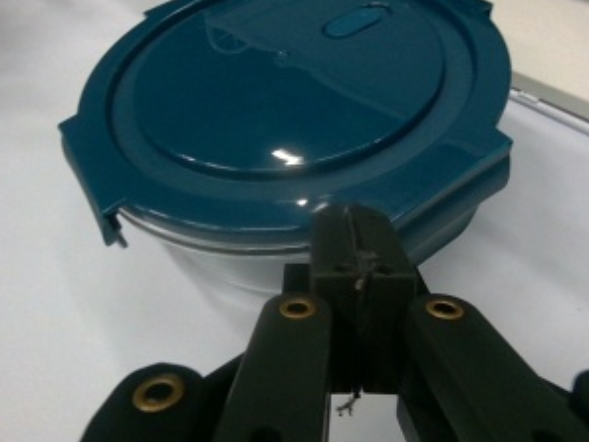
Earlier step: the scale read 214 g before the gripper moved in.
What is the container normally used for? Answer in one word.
Storage
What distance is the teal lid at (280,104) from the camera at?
~13.3 centimetres
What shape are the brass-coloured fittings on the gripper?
They are round rings.
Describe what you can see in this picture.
A container with a glossy teal lid sits on a white surface. A dark gripper with brass-coloured rings at its joints reaches in from the bottom, with its jaws in front of the container. Part of a pale object with a metallic edge is visible at the upper right.
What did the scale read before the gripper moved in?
The scale read 214 g.
